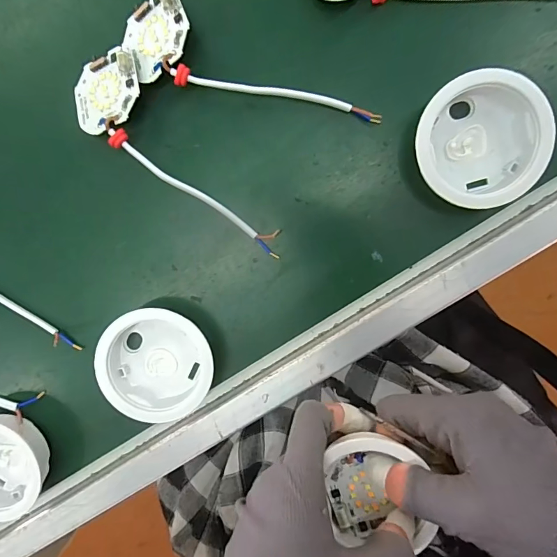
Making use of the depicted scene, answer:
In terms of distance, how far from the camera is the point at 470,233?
26.0 centimetres

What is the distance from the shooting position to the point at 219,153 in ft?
0.85

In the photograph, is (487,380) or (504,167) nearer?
(504,167)

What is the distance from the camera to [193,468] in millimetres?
399

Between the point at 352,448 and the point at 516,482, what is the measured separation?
3.08 inches

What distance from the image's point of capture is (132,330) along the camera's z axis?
27.1 centimetres

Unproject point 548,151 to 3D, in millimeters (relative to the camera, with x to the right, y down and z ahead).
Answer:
(149, -71, 228)

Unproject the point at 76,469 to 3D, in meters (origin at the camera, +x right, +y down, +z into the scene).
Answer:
(-0.147, 0.139, 0.291)

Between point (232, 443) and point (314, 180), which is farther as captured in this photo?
point (232, 443)

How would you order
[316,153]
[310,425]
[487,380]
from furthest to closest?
[487,380], [316,153], [310,425]

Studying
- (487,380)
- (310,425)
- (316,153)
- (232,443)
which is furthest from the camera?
(232,443)

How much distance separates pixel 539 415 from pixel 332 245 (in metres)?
0.25

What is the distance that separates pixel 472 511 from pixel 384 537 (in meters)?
0.05

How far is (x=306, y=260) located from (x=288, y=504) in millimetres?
139

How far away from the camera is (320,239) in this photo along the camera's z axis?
26.2 cm

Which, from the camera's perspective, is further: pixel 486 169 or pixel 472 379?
pixel 472 379

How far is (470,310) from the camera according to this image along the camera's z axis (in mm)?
364

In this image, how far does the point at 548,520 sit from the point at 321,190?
201mm

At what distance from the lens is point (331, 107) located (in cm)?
24.7

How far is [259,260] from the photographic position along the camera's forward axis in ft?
0.86

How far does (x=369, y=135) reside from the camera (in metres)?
0.25

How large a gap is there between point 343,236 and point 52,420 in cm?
24.2

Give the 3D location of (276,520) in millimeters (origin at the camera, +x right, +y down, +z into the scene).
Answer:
(-1, 117, 196)
